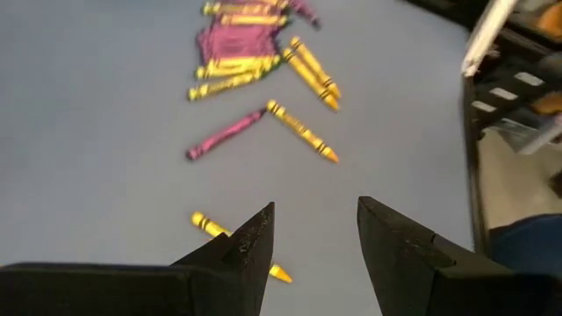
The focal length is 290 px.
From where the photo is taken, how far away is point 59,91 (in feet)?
0.779

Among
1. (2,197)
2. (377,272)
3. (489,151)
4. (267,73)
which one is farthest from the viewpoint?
(489,151)

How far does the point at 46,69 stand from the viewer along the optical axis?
0.243m

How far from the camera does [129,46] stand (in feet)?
0.900

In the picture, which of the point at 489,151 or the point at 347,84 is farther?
the point at 489,151

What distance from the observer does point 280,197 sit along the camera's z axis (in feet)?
0.834

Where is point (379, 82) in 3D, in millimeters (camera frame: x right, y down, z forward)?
(120, -98, 352)

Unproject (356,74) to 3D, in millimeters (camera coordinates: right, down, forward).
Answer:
(90, -106, 347)

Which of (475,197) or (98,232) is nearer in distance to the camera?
(98,232)

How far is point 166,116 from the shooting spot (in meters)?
0.255

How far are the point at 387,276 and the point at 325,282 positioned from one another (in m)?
0.171

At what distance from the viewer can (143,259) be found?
0.205 metres

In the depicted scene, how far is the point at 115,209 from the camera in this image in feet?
0.700

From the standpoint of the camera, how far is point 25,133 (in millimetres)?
217

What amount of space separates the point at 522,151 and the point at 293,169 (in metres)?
1.145

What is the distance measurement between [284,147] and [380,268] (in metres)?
0.200

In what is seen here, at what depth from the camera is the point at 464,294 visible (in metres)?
0.049

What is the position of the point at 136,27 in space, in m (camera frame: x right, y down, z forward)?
(-0.149, -0.135, 0.286)

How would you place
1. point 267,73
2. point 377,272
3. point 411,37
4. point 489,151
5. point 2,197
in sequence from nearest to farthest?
point 377,272 → point 2,197 → point 267,73 → point 411,37 → point 489,151

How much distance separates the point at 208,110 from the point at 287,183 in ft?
0.334

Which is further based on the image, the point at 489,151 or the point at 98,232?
the point at 489,151

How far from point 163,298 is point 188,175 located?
0.214 metres

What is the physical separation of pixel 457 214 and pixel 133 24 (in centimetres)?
39.3
